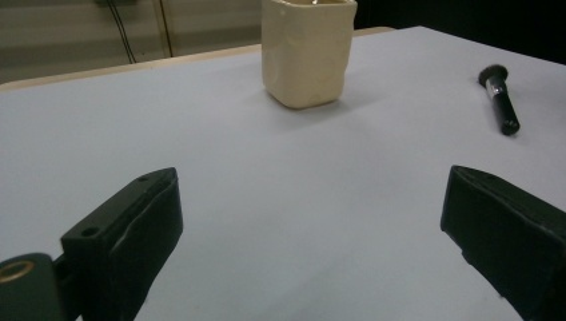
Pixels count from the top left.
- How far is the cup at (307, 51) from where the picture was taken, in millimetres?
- approximately 285 millimetres
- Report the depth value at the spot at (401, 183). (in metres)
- approximately 0.240 metres
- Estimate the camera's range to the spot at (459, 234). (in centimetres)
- approximately 8.6 centimetres
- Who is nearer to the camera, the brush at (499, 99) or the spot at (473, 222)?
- the spot at (473, 222)
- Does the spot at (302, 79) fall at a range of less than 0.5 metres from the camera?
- yes
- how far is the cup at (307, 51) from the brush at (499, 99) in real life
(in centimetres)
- approximately 24.4 centimetres
